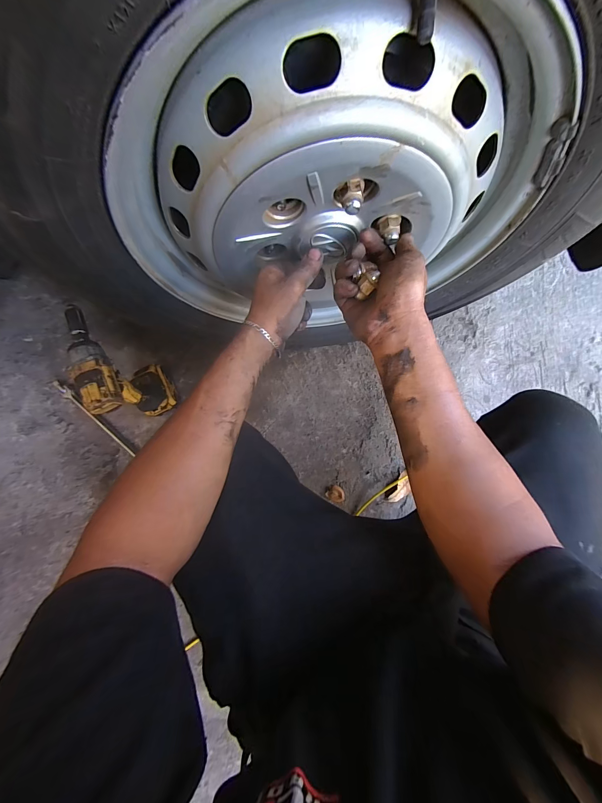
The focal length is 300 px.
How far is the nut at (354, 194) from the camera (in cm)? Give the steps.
Edges: (358, 178), (349, 214)
Physical span across the view ≈ 3.5 cm
Apparent span = √((358 - 349)² + (214 - 178)²) = 37 px
Depth = focal length × physical span / apparent span = 300 × 3.5 / 37 = 28.4 cm
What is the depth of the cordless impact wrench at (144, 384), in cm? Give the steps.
Edges: (64, 316), (177, 398)
Physical span across the view ≈ 29.0 cm
Apparent span = √((177 - 64)² + (398 - 316)²) = 140 px
Depth = focal length × physical span / apparent span = 300 × 29.0 / 140 = 62.1 cm
